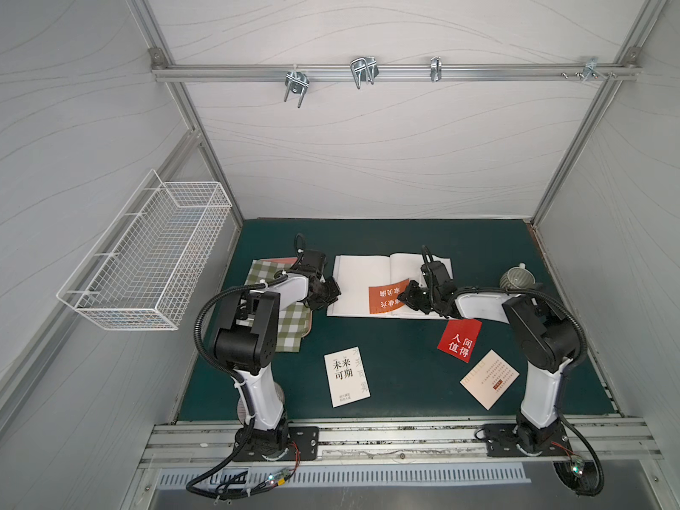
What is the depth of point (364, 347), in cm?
91.1
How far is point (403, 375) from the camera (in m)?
0.856
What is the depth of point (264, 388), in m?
0.581
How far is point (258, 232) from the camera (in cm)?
124.0
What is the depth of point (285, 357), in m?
0.901
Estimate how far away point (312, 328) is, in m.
0.949
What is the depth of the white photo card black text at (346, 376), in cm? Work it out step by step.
Actual span ≈ 13.9 cm
Edges: (339, 351), (352, 402)
Span in the image = √((352 − 339)² + (402 − 351)²) = 53 px
Focal length ≈ 310 px
Depth = focal length × actual span / span in the image = 310 × 13.9 / 53 = 81.3 cm
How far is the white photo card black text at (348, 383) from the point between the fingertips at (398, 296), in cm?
29.5
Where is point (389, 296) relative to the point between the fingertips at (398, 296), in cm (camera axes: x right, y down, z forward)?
-2.7, 0.3, 2.2
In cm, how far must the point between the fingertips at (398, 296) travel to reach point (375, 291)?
7.8
